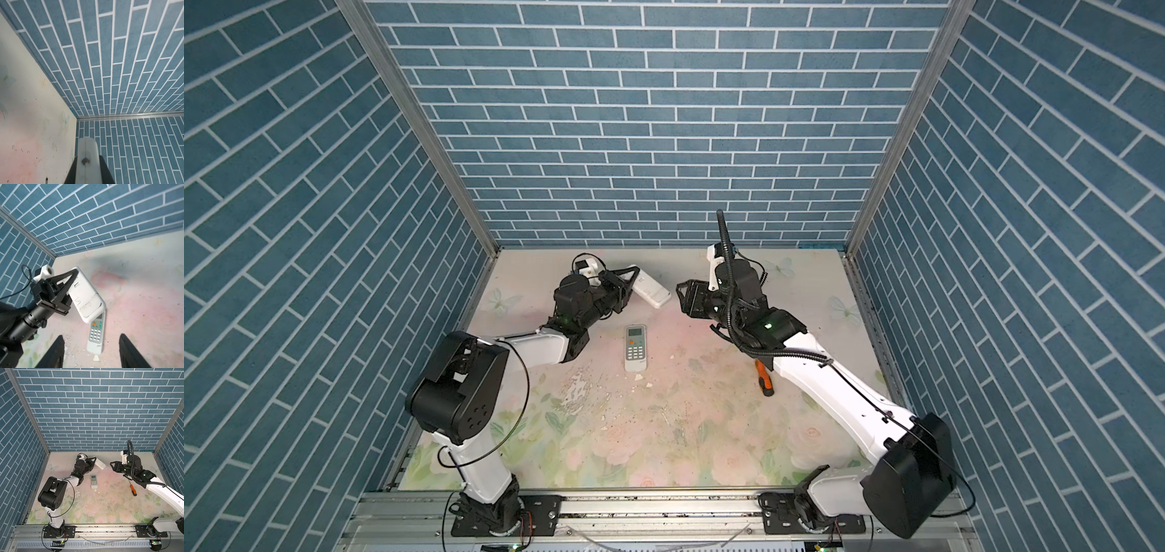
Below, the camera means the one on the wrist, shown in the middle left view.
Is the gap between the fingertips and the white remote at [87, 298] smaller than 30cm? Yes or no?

Yes.

